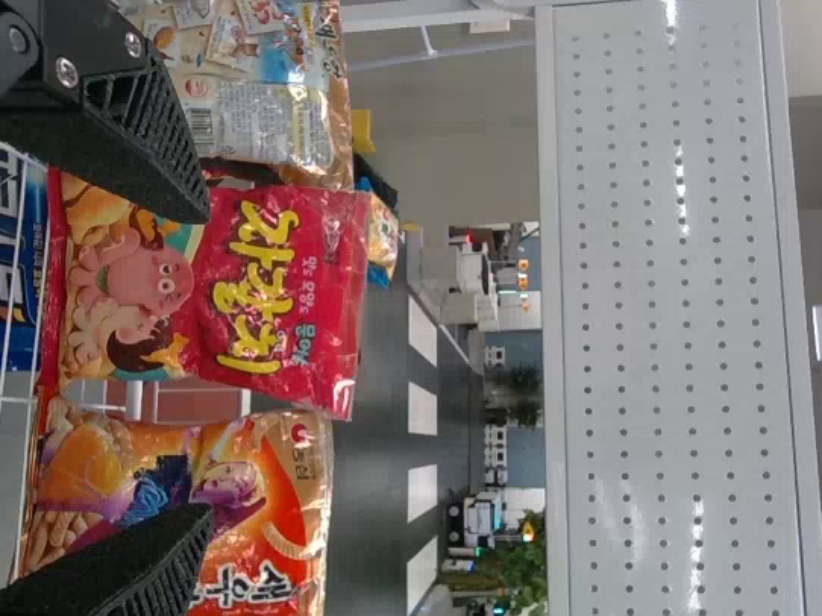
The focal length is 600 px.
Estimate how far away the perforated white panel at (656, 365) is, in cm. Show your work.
Actual span: about 19.2 cm
Opposite edges: (544, 368), (808, 362)
Apparent span = sqrt((808 - 544)^2 + (368 - 362)^2) = 264 px
Distance = focal length * actual span / apparent span = 600 * 19.2 / 264 = 43.6 cm
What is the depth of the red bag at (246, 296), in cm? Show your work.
Actual span: about 20.4 cm
Opposite edges: (66, 281), (359, 306)
Apparent span = sqrt((359 - 66)^2 + (306 - 281)^2) = 294 px
Distance = focal length * actual span / apparent span = 600 * 20.4 / 294 = 41.6 cm
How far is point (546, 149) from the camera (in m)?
0.48
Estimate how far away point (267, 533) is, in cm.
41.5
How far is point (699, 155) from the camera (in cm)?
46.2
